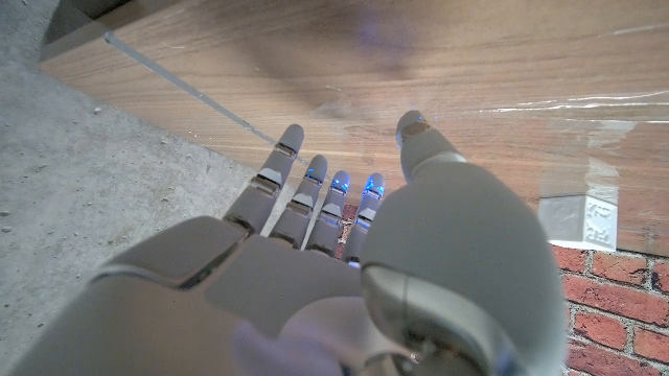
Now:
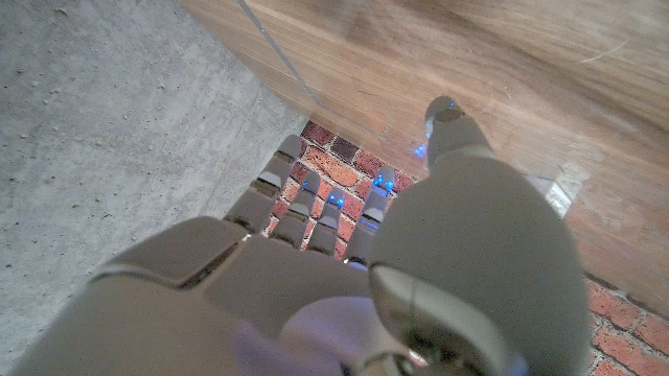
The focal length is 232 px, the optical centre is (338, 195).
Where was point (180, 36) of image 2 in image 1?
[235, 181]
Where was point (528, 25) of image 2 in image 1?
[506, 124]
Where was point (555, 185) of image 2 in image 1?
[590, 198]
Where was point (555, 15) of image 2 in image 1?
[522, 117]
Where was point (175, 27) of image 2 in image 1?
[231, 177]
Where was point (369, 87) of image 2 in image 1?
[394, 172]
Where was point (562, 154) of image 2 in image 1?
[581, 176]
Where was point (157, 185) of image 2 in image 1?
hidden
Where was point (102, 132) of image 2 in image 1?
hidden
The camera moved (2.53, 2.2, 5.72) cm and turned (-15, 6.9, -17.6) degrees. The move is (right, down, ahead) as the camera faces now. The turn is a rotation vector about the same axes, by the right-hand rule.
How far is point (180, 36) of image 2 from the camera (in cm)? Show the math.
In image 1: (235, 181)
Lens distortion: small, but non-square pixels can throw off triangulation
Estimated depth ≈ 42.7 cm
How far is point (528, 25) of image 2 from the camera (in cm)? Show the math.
In image 1: (506, 124)
Lens distortion: small, but non-square pixels can throw off triangulation
Estimated depth ≈ 11.8 cm
